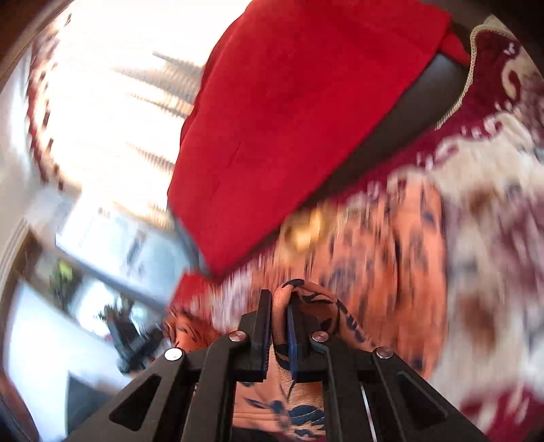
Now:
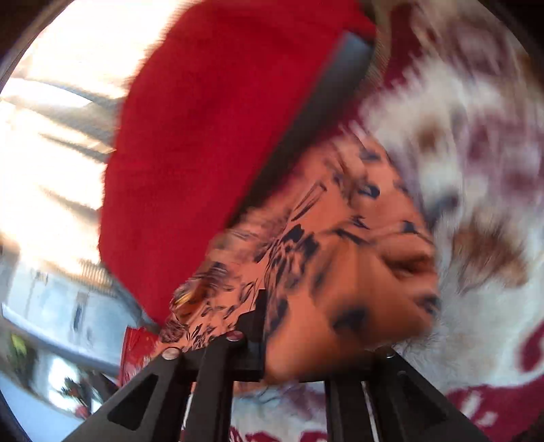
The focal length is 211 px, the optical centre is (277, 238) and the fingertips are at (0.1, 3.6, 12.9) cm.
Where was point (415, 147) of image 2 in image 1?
[467, 205]
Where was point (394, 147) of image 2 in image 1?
[451, 196]
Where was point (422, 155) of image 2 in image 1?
[470, 214]
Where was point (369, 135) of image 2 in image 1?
[434, 175]
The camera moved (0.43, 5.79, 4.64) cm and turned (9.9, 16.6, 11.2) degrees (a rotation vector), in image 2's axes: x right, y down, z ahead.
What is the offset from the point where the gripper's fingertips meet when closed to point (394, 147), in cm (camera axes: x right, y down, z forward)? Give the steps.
Same point in image 1: (451, 196)
Lens distortion: large, but it mostly cancels out here
Without the rotation = (451, 196) rotated by (-9.9, -16.6, -11.2) degrees = (358, 215)
Parallax in y = 215 - 147 = 68 px
Pixels from centre = 215 - 238 = -23 px
Depth = (focal length × move down - pixels from centre × move ahead) / parallax = (211 × 5.79 - (-23) × 4.64) / 68 = (1221.69 - (-106.72)) / 68 = 1328.41 / 68 = 19.5 cm
Right of the camera ≈ 13.3 cm
Down from the camera ≈ -10.2 cm
From the fingertips = (right, down, depth) - fingertips = (13.3, -10.2, 19.5) - (0.1, 3.6, 12.9) = (13.2, -13.8, 6.6) cm
Between the fingers? no
